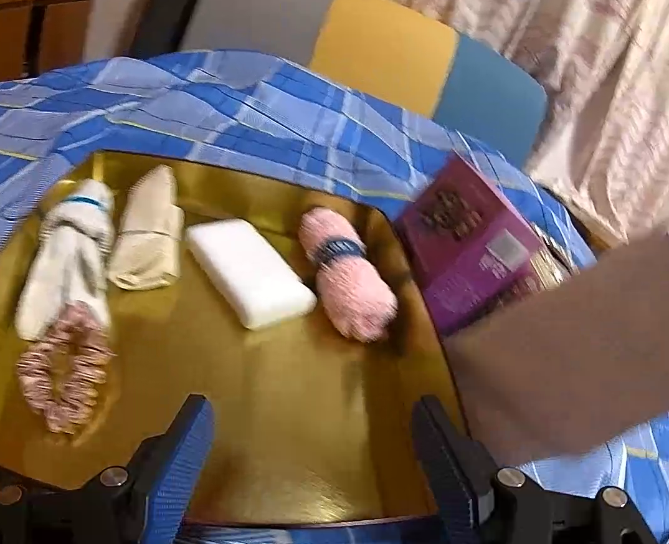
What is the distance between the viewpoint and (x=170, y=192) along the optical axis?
0.278 meters

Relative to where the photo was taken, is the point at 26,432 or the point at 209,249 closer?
the point at 26,432

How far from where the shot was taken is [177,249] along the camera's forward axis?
0.256m

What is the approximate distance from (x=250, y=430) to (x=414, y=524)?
0.370 feet

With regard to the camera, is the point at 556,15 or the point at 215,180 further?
the point at 556,15

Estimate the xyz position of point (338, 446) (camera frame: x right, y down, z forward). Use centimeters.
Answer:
(0.3, 10.3, 21.0)

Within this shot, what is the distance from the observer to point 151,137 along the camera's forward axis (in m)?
0.432

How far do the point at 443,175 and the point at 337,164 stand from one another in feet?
0.840

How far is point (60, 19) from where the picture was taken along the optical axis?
0.790 metres

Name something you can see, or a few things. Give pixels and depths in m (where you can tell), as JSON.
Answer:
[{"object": "scrunchie", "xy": [66, 377], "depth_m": 0.157}, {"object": "gold tray", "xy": [259, 424], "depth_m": 0.203}, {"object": "brown card", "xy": [583, 343]}]

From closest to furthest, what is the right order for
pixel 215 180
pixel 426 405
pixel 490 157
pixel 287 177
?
1. pixel 426 405
2. pixel 215 180
3. pixel 287 177
4. pixel 490 157

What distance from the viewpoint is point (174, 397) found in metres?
0.194

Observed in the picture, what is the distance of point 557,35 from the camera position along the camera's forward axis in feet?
3.120

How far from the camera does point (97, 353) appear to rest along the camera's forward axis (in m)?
0.173

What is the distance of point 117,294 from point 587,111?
157.9cm

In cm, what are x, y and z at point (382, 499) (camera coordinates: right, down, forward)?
(2.9, 12.9, 19.1)

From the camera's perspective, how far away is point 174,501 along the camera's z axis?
71 millimetres

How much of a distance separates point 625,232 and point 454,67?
106.3 cm
